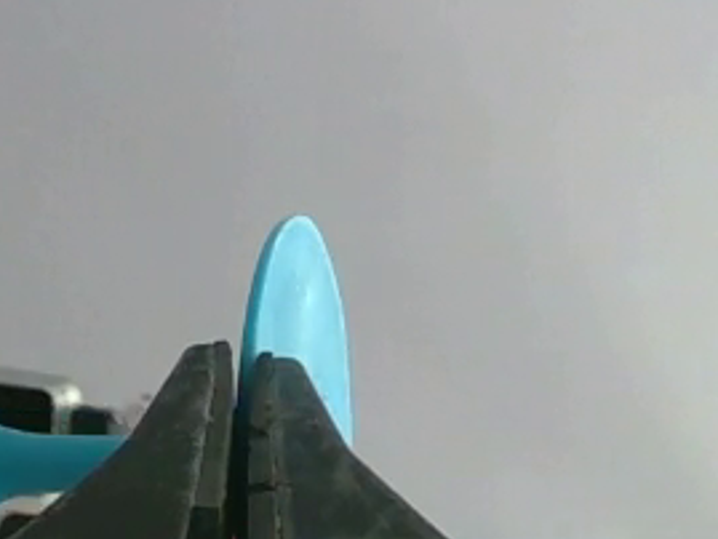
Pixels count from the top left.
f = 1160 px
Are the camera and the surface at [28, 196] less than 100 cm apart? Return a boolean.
True
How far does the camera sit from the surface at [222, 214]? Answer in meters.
0.766
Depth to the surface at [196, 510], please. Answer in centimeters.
8.9
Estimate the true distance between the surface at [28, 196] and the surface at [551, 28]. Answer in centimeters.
36.7
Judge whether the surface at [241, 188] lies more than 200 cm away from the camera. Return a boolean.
False
